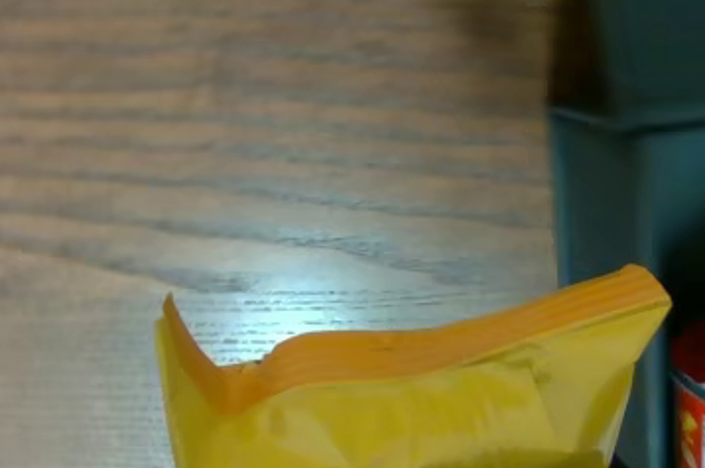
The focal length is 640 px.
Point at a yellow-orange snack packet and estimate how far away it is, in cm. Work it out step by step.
Pixel: (392, 453)
Opposite edges: (176, 456), (618, 425)
Size in pixels = √((618 − 176)² + (456 − 425)²) = 443 px
True size ≈ 4.9 cm
Depth = focal length × true size ÷ size in pixels = 640 × 4.9 ÷ 443 = 7.1 cm
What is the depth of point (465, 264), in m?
0.215
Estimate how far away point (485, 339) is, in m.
0.075
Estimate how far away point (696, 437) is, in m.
0.163
